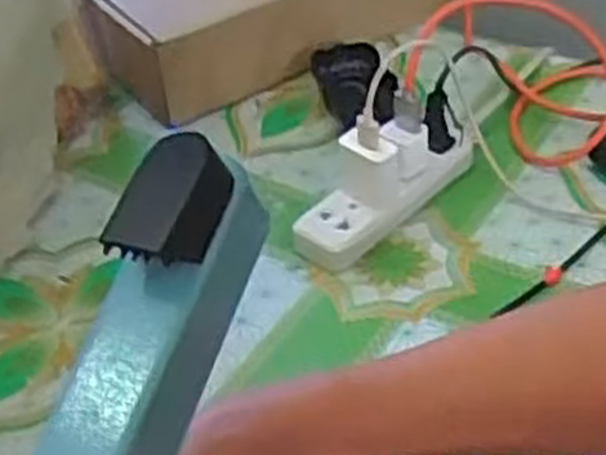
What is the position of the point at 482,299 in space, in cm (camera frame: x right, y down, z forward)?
(10.8, 4.3, 60.5)

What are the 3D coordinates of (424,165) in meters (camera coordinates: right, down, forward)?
(0.080, -0.040, 0.668)

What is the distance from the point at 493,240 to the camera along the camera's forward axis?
2.132 ft

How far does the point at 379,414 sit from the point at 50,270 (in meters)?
0.374

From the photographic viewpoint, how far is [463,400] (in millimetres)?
341

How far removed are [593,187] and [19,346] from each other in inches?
14.69

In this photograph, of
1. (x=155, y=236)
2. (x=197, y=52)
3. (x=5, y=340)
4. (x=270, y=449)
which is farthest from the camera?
(x=197, y=52)

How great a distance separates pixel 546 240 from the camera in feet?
2.090

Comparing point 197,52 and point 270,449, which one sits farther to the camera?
point 197,52

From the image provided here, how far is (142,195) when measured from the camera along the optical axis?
0.305 m

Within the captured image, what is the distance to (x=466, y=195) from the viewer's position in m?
0.679

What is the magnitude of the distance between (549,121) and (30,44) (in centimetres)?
35.8

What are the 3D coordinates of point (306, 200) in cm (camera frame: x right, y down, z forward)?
(0.3, -1.8, 70.3)

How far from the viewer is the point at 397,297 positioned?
2.040 feet

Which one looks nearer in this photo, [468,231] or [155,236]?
[155,236]

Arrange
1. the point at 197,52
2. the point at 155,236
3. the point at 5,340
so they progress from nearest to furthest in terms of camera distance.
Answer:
the point at 155,236 < the point at 5,340 < the point at 197,52

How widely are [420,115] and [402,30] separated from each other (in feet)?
0.517

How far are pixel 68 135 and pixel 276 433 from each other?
47.0 cm

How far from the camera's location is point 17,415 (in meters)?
0.573

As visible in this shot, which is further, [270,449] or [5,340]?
[5,340]

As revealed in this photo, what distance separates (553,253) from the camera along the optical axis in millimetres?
627

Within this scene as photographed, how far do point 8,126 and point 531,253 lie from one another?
33.1 cm

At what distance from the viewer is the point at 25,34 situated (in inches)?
25.58
